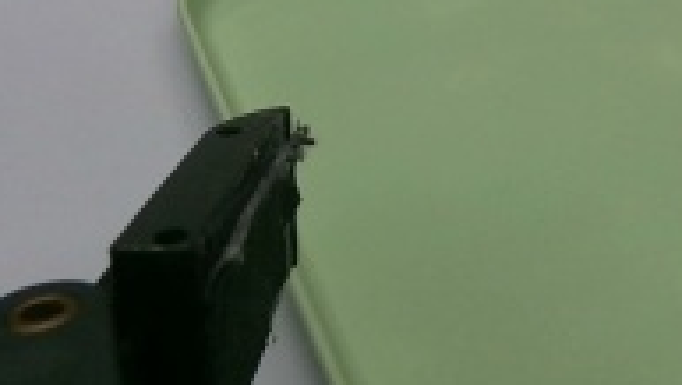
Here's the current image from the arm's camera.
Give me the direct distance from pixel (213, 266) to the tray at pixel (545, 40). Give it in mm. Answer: 206
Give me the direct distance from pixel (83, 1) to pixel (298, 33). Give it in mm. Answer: 79
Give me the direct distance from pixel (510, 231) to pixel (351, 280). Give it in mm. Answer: 45
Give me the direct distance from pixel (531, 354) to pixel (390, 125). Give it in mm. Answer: 82
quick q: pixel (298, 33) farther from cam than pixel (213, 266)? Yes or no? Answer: yes
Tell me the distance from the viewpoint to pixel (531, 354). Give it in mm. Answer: 185
